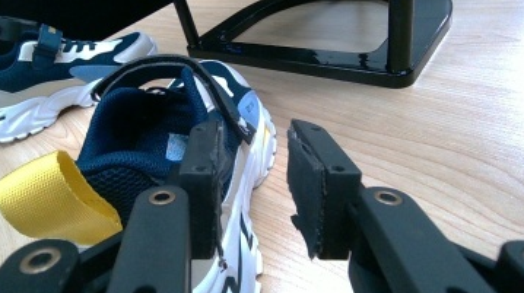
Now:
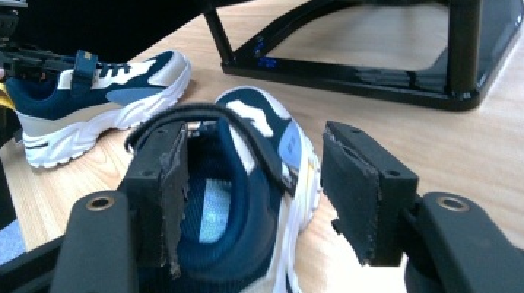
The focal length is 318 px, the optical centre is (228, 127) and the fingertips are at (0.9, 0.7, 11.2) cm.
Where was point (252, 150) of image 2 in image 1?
[212, 96]
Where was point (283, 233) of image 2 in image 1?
[240, 179]
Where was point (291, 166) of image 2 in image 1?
[248, 123]
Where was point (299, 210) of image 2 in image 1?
[255, 165]
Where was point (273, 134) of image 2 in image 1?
[234, 96]
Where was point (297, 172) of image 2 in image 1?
[254, 129]
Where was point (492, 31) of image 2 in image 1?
[425, 23]
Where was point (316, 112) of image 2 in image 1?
[274, 89]
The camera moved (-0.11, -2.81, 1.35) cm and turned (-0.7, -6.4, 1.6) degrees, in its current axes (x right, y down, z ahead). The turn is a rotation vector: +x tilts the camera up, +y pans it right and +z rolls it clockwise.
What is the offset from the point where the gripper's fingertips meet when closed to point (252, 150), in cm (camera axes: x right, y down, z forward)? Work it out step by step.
Match in image 1: (212, 96)
Lens distortion: small
Corrected for the turn = (212, 96) rotated by (0.7, 6.4, -1.6) degrees = (247, 92)
Parallax in y = 92 − 150 = -58 px
Pixels from centre = 92 − 127 = -35 px
Depth = (focal length × move down − pixels from centre × move ahead) ÷ parallax = (318 × (-2.81) − (-35) × 1.35) ÷ (-58) = (-893.58 − (-47.25)) ÷ (-58) = -846.33 ÷ (-58) = 14.6 cm
Right of the camera = (x − centre x) × depth ÷ focal length = (252 − 228) × 14.6 ÷ 318 = 1.1 cm
Down from the camera = (y − centre y) × depth ÷ focal length = (150 − 127) × 14.6 ÷ 318 = 1.1 cm
From the fingertips = (right, down, depth) − fingertips = (1.1, 1.1, 14.6) − (0.9, 0.7, 11.2) = (0.2, 0.4, 3.4) cm
Is that point where the fingertips would close? no
